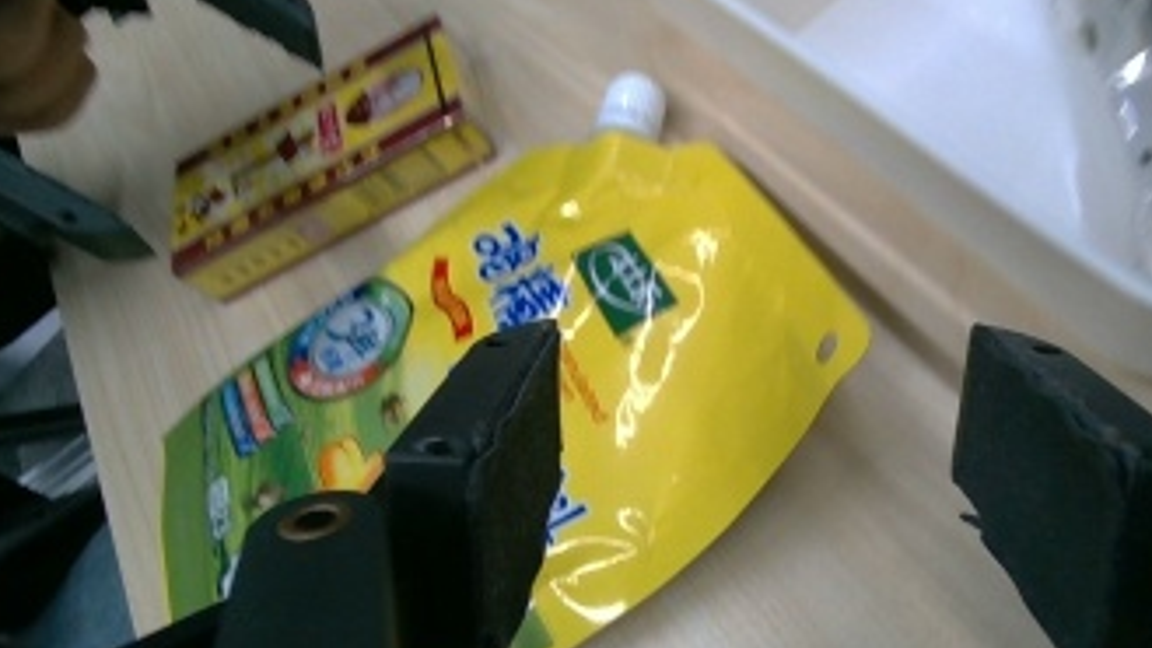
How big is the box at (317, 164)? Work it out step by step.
True span ≈ 12.0 cm
Endpoints: (171, 243), (459, 89)
Apparent span = √((459 - 171)² + (243 - 89)²) = 327 px
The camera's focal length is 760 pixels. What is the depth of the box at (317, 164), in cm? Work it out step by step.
Depth = focal length × true span / apparent span = 760 × 12.0 / 327 = 27.9 cm
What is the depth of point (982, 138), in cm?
21.0
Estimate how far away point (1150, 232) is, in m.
0.160
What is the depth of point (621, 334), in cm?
20.1
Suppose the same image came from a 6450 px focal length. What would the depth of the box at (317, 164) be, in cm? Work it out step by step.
Depth = focal length × true span / apparent span = 6450 × 12.0 / 327 = 236.7 cm
